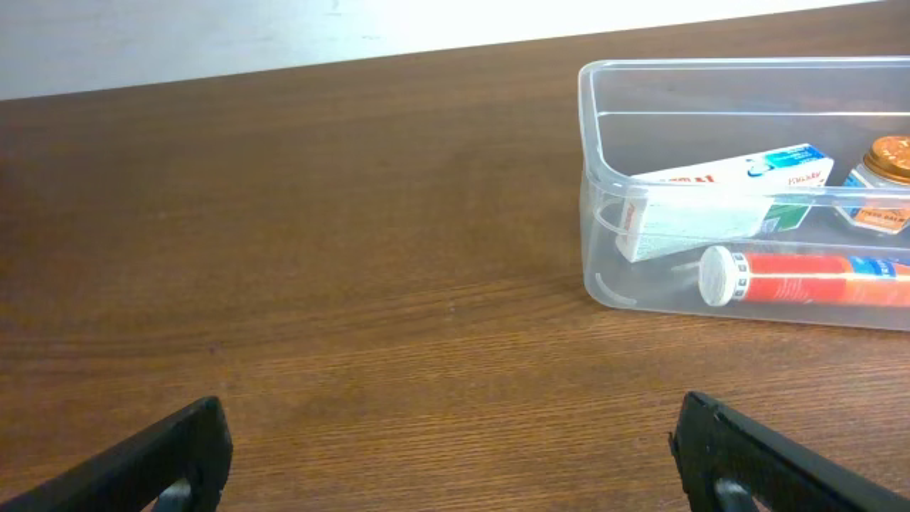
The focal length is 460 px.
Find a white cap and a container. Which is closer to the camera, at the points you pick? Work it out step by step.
White cap: pixel (721, 265), depth ~ 25.3 cm
Container: pixel (674, 114), depth ~ 30.1 cm
Depths: 25.3 < 30.1
Closer to the camera: white cap
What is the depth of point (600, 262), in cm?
26.6
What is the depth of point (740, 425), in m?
0.077
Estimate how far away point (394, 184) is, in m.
0.388
